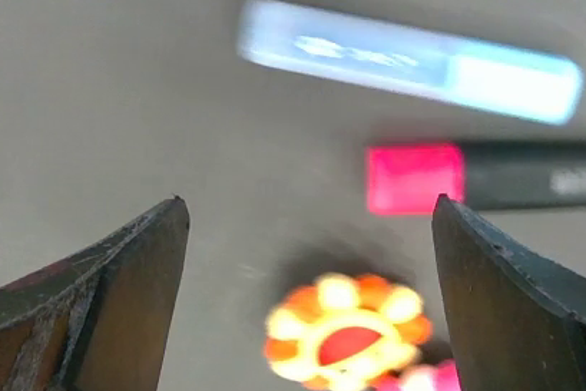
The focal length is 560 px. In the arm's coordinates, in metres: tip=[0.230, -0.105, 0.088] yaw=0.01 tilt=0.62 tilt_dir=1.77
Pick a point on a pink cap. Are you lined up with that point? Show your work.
Pink cap: pixel (407, 175)
Going straight down, the gripper lands at: (337, 135)
Gap right in the image ≈ 0.027 m
Gap up in the image ≈ -0.010 m
Image right, in the arm's axes = (cos(yaw), sin(yaw)) = (cos(0.01), sin(0.01)) = (1.000, 0.010)
Image up, in the arm's axes = (-sin(yaw), cos(yaw)) = (-0.010, 1.000)
Move = gap right × image right + gap up × image up = 0.027 × (1.000, 0.010) + (-0.010) × (-0.010, 1.000) = (0.027, -0.010) m
New position = tip + move = (0.230, -0.105) + (0.027, -0.010) = (0.257, -0.115) m
Length of the move = √(0.027² + (-0.010)²) = 0.029 m
Lined up (within 0.02 m)? 0.029 ≥ 0.02, so no
